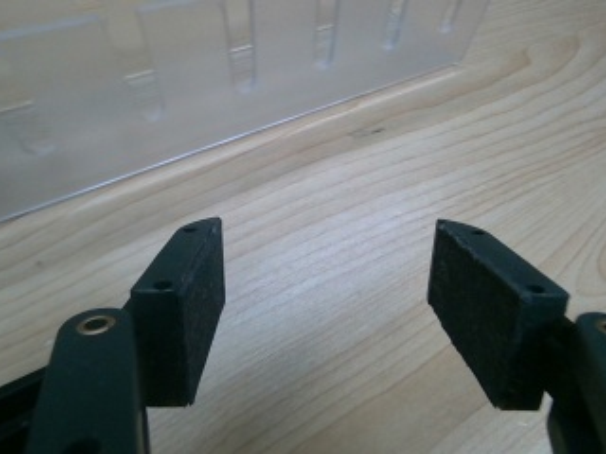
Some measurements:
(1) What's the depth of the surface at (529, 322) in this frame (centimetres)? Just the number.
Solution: 7.3
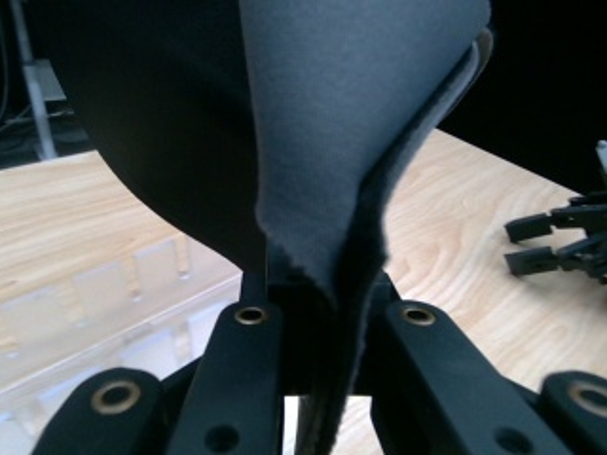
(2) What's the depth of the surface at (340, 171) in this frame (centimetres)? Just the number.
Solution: 7.2
